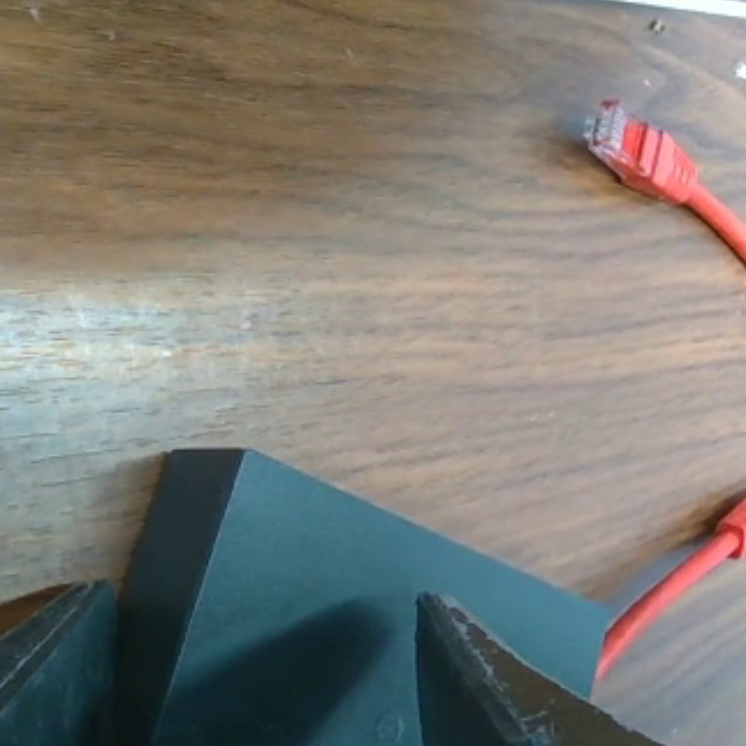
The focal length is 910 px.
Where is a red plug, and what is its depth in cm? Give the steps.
Position in the image: (640, 154)
Endpoints: (625, 181), (658, 131)
Span in the image = sqrt((658 - 625)^2 + (181 - 131)^2) = 60 px
True span ≈ 1.5 cm
Distance = focal length * true span / span in the image = 910 * 1.5 / 60 = 22.8 cm
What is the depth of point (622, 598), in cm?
23.8
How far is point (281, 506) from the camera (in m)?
0.141
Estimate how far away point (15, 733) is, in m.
0.097
